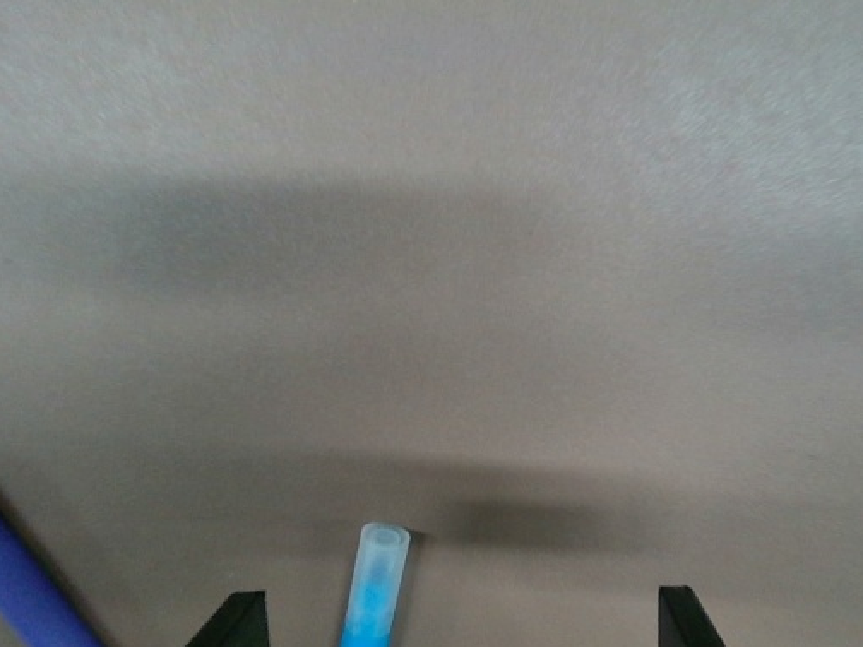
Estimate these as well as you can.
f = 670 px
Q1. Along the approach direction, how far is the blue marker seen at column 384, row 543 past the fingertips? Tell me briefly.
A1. 47 millimetres more.

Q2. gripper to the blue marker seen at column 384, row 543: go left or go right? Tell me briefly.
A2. left

